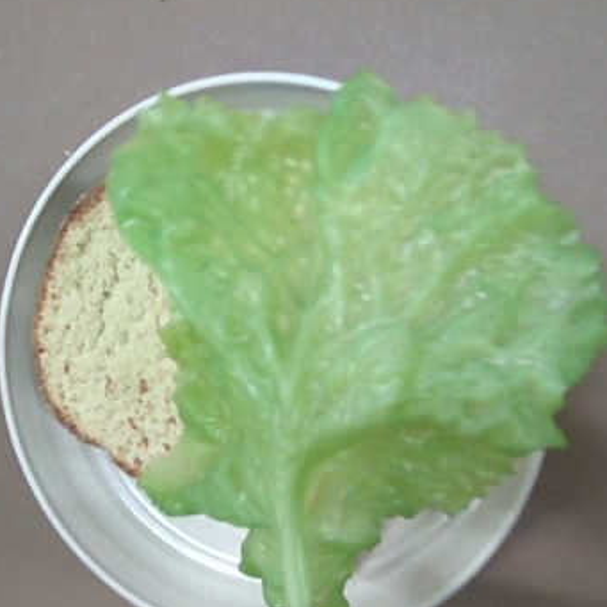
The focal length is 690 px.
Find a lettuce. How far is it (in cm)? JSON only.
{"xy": [385, 330], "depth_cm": 13.0}
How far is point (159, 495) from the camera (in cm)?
15.8
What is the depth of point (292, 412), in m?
0.135
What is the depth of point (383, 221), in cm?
12.9
